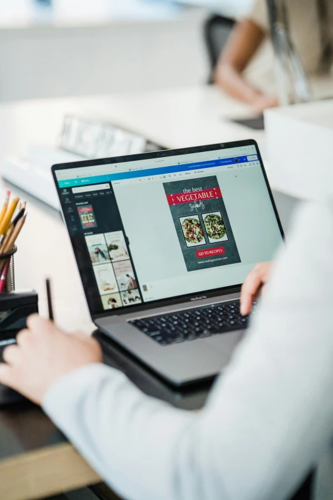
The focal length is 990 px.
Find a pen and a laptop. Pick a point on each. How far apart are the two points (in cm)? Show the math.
Pen: pixel (50, 299), depth ≈ 143.4 cm
Laptop: pixel (171, 249), depth ≈ 152.4 cm
Offset in the image plane ≈ 19.0 cm
Depth offset = 152.4 − 143.4 = 9.0 cm
Straight-line distance = √(offset in the image plane² + depth offset²) = √(19.0² + 9.0²) = 21.0 cm
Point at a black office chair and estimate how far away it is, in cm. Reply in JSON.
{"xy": [216, 38], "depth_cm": 397.2}
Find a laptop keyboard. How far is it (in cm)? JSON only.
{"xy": [192, 323], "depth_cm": 143.2}
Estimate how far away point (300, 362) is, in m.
1.07
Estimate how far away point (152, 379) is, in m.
1.31
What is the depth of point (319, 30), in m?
2.54
